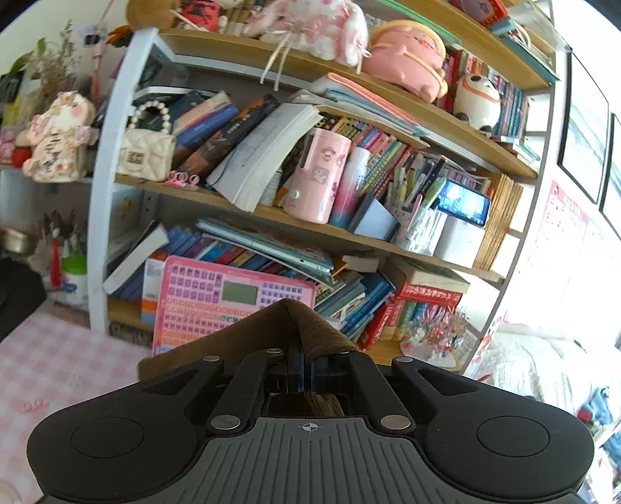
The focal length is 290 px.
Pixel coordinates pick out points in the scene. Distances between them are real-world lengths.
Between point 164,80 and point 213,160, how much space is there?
24.8cm

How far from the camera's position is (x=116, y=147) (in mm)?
399

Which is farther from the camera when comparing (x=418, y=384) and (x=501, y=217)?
(x=501, y=217)

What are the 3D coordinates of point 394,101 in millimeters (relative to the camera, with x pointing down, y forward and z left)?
(-318, 475, -158)

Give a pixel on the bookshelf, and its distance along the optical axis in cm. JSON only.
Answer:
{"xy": [272, 216], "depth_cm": 50.1}

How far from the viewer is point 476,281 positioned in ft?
2.423

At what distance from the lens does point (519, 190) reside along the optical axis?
1.961 ft

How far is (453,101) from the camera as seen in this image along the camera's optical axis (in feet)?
1.624

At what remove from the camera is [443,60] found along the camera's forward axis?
419mm

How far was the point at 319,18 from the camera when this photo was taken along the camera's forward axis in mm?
352

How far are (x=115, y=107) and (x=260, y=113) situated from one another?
0.280m

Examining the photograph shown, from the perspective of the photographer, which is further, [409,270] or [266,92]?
[409,270]

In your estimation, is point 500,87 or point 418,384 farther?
point 500,87

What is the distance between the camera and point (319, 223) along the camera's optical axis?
513 millimetres

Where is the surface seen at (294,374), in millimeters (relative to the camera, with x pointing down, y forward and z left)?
(36, 94, 6)

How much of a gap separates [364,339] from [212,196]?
1.611ft

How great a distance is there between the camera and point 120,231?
0.576 m

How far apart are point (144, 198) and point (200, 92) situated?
361 mm
